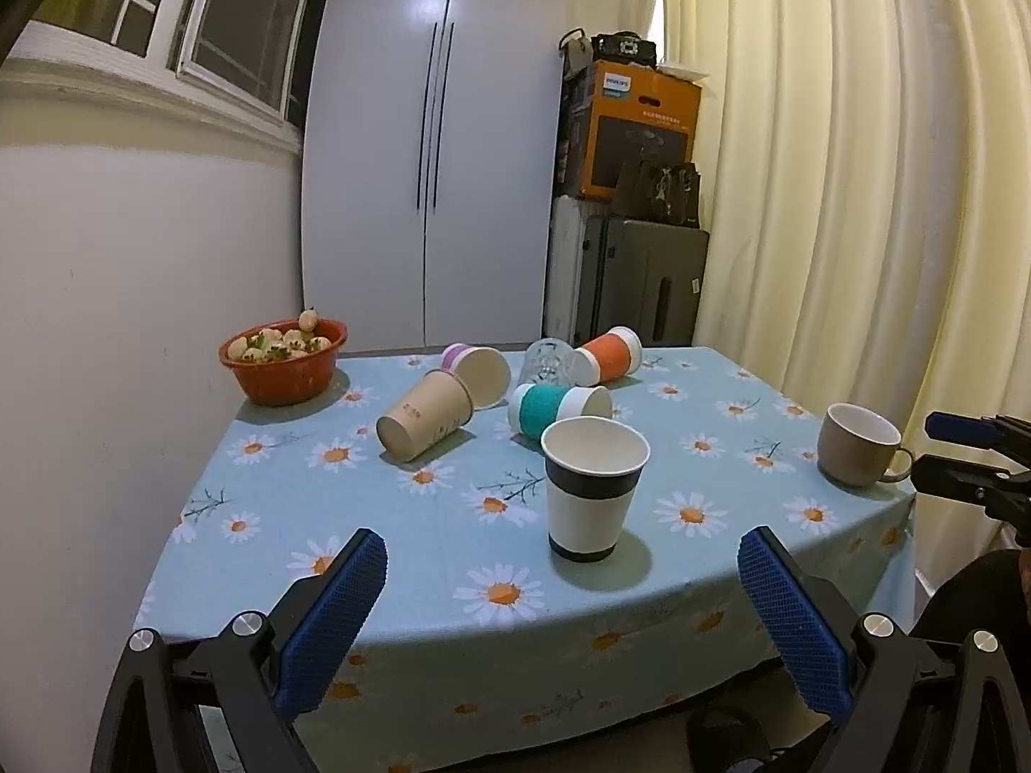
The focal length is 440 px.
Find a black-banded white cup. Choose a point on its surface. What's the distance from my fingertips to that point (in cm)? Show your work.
Where the fingertips would meet: at (564, 525), depth ≈ 13.1 cm
Black-banded white cup: at (589, 491), depth ≈ 28.0 cm
Ahead = object depth - fingertip depth = 28.0 - 13.1 = 14.9 cm
Right of the fingertips ≈ 1.6 cm
Down from the fingertips ≈ 1.7 cm
Straight-line distance = √(ahead² + right² + down²) = √(14.9² + 1.6² + 1.7²) = 15.1 cm
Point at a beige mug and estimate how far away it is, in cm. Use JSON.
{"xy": [858, 443], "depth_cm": 39.6}
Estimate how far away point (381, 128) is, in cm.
131.2
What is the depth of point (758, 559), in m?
0.10
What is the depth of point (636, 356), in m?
0.62
